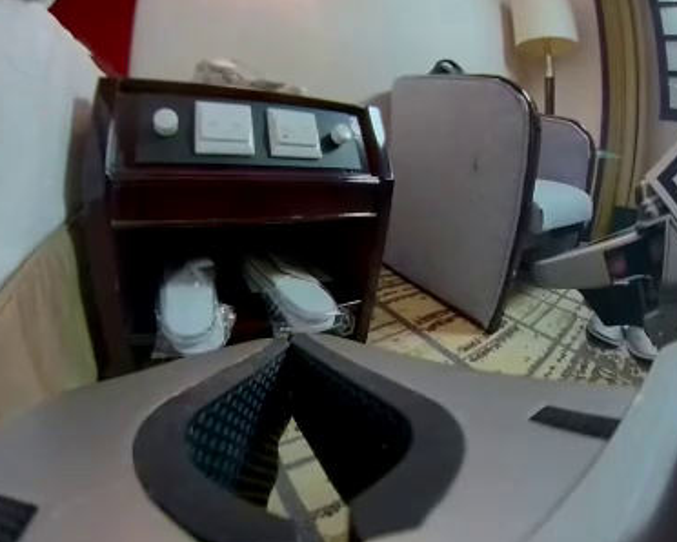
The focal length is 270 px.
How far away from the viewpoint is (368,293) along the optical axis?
0.59 meters

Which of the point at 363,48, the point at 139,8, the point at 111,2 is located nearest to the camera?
the point at 111,2

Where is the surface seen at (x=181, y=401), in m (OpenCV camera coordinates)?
(-0.042, 0.039, 0.069)

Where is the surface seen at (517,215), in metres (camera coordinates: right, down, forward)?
(0.425, -0.109, 0.604)

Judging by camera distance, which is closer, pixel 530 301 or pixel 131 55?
pixel 131 55

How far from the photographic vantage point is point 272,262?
0.58m

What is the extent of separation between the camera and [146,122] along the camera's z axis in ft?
0.91

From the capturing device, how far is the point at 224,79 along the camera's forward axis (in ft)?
1.15

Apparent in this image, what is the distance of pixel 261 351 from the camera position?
0.10 m

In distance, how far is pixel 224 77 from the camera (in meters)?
0.35

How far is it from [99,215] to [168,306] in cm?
16.9

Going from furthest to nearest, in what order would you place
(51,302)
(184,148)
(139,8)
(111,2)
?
(139,8) → (111,2) → (184,148) → (51,302)

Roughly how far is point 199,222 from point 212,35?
2.271ft

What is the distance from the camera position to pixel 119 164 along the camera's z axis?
0.26 meters

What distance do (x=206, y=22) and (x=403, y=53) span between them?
0.84 metres

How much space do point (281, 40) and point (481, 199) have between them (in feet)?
2.60

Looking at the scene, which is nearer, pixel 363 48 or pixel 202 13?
pixel 202 13

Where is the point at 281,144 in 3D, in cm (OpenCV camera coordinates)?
(-8.4, -18.9, 37.7)

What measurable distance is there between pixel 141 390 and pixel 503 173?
0.74 m

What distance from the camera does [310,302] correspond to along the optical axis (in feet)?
1.54

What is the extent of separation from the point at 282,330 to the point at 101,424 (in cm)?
41.1

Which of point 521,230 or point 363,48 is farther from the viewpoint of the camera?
point 363,48

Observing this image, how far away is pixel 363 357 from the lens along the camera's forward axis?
0.331 ft
